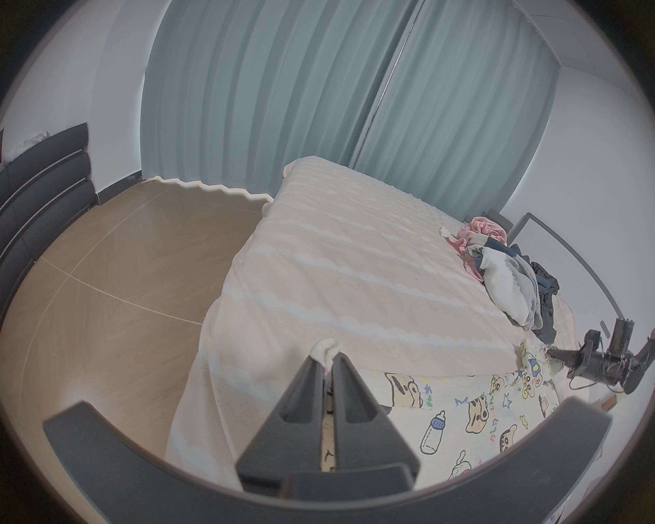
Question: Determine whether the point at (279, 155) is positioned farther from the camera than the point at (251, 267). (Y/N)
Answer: Y

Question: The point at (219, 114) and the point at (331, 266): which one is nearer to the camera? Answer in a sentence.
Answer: When the point at (219, 114) and the point at (331, 266) are compared by distance to the camera, the closer is the point at (331, 266).

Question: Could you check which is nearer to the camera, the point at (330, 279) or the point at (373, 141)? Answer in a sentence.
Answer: Checking the point at (330, 279) against the point at (373, 141), the one with less depth is the point at (330, 279).

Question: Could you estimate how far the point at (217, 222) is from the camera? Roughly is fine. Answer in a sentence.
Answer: From where the picture was taken, the point at (217, 222) is about 896 mm away.

